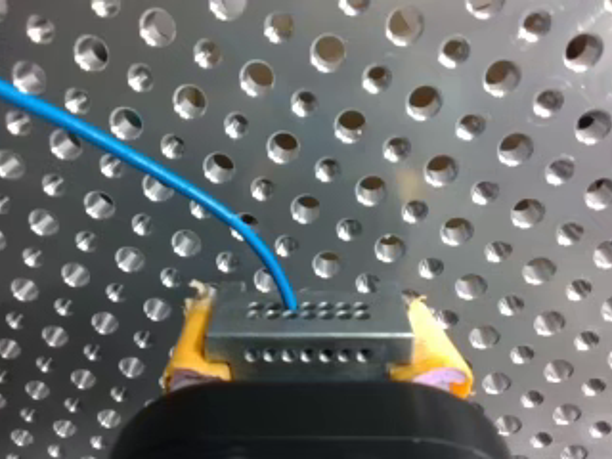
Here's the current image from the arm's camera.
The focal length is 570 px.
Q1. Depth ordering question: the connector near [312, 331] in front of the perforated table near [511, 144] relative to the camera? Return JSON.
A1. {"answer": true}

